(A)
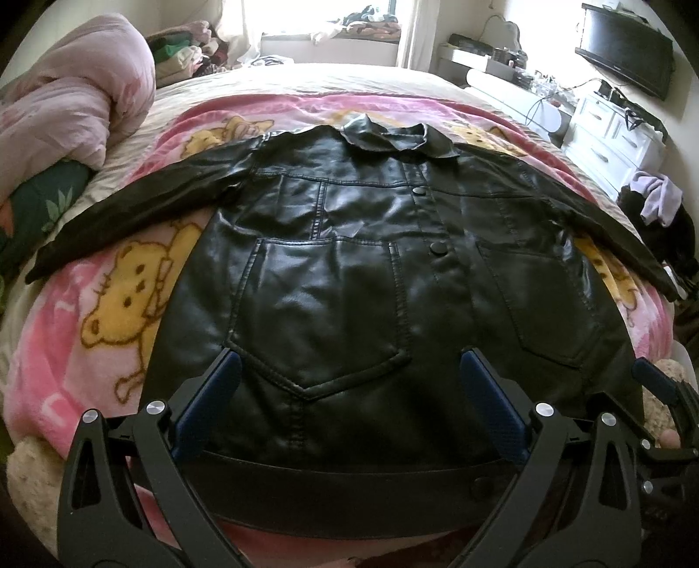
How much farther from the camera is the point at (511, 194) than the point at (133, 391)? approx. 7.4 inches
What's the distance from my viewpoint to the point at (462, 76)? approx. 76.8 inches
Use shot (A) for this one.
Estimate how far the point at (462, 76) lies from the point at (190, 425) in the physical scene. approx. 120.0 inches
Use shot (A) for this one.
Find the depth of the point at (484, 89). approx. 62.2 inches
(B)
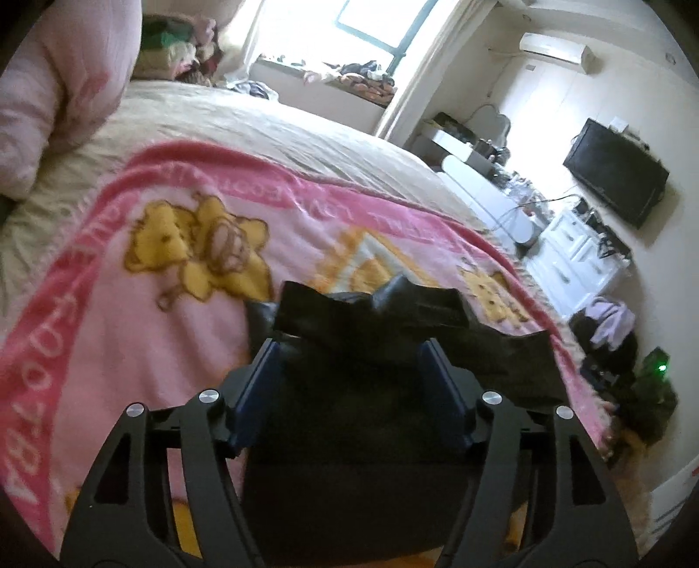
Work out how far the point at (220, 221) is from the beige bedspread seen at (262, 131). approx. 23.4 inches
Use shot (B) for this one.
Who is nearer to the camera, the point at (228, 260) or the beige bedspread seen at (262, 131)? the point at (228, 260)
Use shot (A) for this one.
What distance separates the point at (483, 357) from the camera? approx. 3.7 inches
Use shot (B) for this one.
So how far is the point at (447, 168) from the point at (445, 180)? approx. 5.0 inches
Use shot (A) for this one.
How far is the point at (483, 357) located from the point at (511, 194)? approx. 13.4 inches
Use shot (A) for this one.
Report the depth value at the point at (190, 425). approx. 2.5 inches
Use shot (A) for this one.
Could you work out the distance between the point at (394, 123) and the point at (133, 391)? approx. 24.5 inches
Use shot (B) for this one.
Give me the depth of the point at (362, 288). approx. 14.8 inches
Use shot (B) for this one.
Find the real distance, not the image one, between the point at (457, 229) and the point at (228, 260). approx. 25.2 inches
